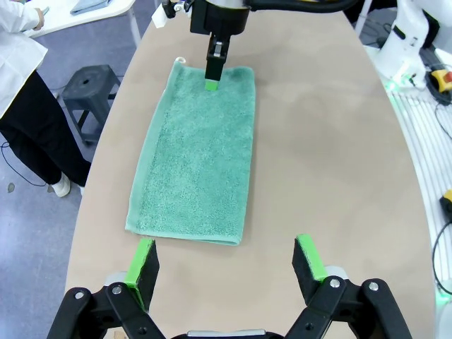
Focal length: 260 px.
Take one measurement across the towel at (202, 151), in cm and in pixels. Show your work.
True span ≈ 18.2 cm
Endpoints: (143, 145), (251, 157)
Span in the image = √((251 - 143)² + (157 - 145)²) = 109 px
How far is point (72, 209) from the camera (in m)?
1.31
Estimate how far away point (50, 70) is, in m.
1.94
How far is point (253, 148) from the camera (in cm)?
41.9
